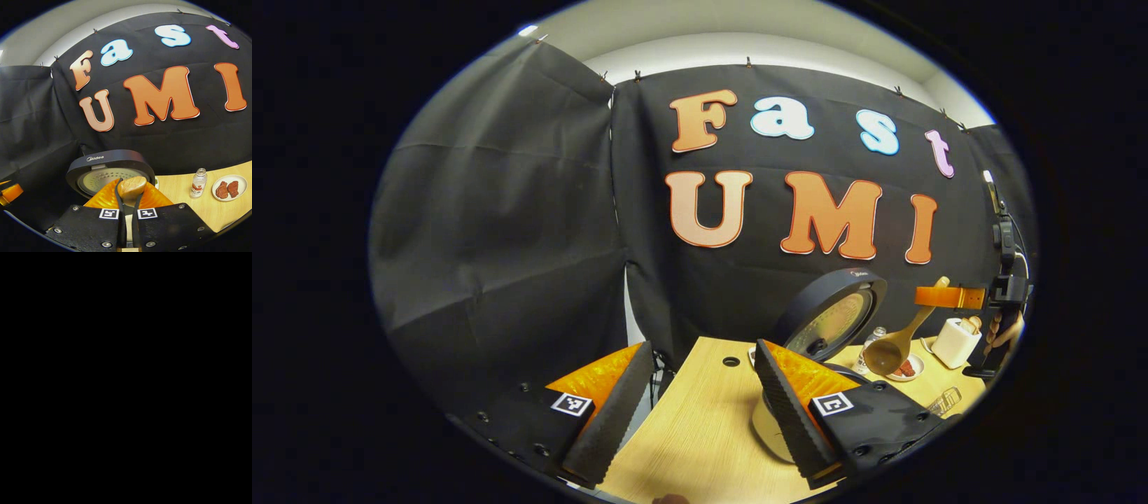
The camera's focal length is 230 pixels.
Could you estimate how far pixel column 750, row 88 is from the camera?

~654 mm

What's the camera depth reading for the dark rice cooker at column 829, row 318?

~310 mm

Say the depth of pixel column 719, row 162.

~754 mm

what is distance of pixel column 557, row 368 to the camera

~514 mm

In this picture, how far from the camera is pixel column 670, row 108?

~757 mm

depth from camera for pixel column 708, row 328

~941 mm

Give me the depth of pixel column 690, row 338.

~1016 mm

